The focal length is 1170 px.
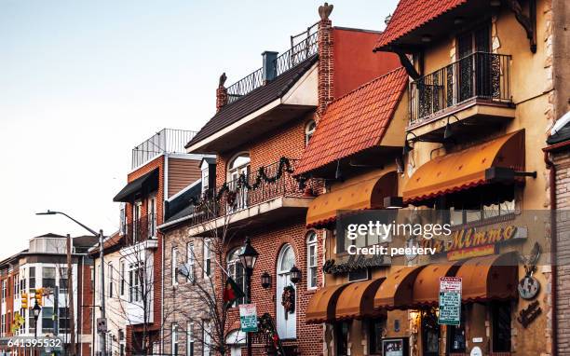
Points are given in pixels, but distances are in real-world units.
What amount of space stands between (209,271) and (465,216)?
65.3 ft

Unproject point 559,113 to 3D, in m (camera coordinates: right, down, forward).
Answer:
(5.48, -1.29, 23.39)

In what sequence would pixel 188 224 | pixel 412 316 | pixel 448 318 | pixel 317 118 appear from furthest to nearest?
pixel 188 224, pixel 317 118, pixel 412 316, pixel 448 318

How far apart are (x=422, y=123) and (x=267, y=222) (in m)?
12.6

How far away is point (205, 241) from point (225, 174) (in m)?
3.54

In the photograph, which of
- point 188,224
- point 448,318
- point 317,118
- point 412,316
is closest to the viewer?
point 448,318

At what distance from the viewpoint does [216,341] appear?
132 feet

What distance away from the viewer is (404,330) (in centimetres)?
2948

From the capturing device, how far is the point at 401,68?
99.7 feet

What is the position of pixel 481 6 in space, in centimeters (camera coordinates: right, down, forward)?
(429, -376, 2566)

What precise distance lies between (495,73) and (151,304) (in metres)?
30.7

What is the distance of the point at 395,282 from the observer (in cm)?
2759

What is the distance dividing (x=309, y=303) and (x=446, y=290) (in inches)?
504

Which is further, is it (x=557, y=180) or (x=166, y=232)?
(x=166, y=232)

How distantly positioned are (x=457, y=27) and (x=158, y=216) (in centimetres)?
2799

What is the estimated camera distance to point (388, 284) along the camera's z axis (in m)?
28.1

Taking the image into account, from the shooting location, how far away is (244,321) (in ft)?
99.5

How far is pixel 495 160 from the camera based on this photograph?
24109mm

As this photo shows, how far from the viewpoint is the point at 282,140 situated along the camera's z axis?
38406mm

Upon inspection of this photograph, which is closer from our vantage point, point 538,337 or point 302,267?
point 538,337

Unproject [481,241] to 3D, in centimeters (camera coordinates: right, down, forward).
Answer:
(426, 138, 2542)

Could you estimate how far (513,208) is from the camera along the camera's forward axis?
24578 mm

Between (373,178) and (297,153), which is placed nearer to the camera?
(373,178)
